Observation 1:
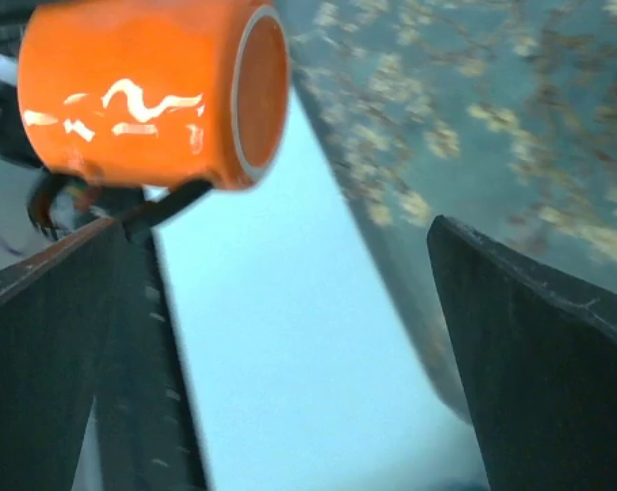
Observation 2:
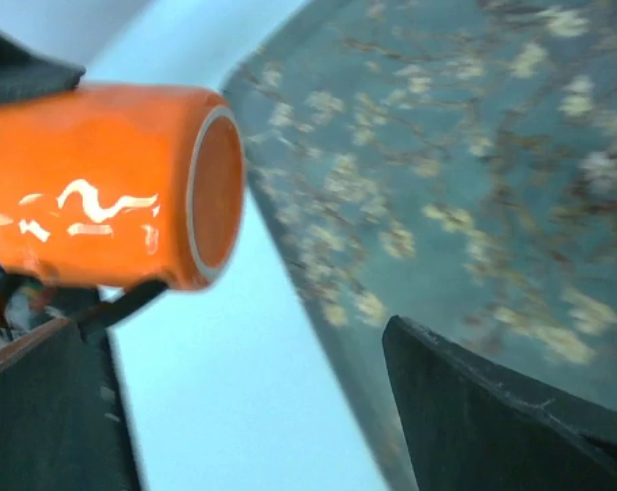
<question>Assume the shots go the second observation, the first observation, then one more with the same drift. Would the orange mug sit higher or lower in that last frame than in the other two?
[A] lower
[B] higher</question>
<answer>[B]</answer>
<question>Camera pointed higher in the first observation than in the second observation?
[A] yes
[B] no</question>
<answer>[B]</answer>
